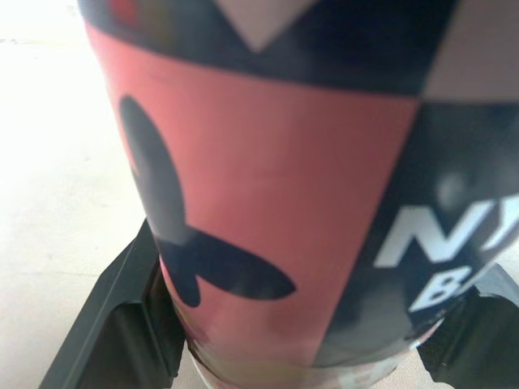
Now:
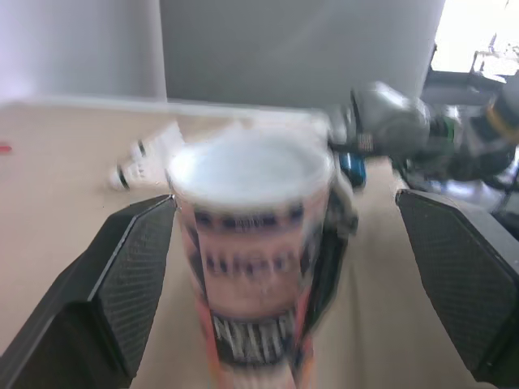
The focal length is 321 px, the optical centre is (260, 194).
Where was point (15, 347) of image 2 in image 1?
on the gripper
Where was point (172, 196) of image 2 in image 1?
moved
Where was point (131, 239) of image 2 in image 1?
on the gripper
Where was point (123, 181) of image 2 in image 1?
out of view
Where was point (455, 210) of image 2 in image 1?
on the gripper
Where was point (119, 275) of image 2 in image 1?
on the gripper
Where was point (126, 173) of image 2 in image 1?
out of view
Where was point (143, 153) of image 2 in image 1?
out of view
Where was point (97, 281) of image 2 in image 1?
on the gripper
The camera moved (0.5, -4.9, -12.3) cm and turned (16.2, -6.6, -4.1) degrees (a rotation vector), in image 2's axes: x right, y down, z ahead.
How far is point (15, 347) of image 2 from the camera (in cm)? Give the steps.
In image 1: it moves with the camera, so can't triangulate
Depth by eye ≈ 5.1 cm
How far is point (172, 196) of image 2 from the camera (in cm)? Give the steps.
In image 1: it moved, so can't triangulate
Depth by eye ≈ 9.7 cm
